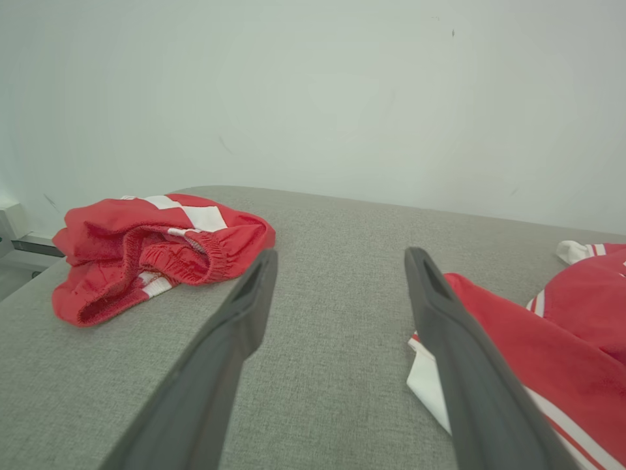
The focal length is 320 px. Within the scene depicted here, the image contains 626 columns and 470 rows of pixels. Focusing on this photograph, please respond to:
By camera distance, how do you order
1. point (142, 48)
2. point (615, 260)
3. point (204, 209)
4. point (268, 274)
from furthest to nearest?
point (142, 48)
point (204, 209)
point (615, 260)
point (268, 274)

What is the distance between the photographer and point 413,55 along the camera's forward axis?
52.6cm

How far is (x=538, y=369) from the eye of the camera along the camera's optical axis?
0.177m

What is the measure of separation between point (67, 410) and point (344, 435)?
0.172 metres

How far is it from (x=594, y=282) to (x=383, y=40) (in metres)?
0.484

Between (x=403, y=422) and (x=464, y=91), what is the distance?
21.47 inches

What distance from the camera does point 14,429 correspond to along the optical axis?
0.185 metres

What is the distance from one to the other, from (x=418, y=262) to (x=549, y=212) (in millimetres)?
659

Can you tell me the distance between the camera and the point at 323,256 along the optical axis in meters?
0.324

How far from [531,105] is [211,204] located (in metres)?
0.550

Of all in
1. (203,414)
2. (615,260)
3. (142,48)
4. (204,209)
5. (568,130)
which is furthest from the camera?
(142,48)

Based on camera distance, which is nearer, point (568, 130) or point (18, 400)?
point (18, 400)

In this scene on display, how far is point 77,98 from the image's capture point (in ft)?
2.223

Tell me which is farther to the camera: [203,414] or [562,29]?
[562,29]

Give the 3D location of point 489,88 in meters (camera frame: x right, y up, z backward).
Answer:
(0.303, 0.252, -0.522)

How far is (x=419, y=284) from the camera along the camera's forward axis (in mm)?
89

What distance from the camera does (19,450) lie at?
0.575ft

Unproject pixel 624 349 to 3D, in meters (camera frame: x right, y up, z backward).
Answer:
(0.200, -0.073, -0.177)

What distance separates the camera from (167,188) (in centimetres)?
72.8

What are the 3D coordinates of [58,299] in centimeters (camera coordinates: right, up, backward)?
(-20.3, -5.2, -25.9)

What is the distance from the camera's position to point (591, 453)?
0.151 metres

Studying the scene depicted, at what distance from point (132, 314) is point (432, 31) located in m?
0.579

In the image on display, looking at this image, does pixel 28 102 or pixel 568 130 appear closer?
pixel 568 130
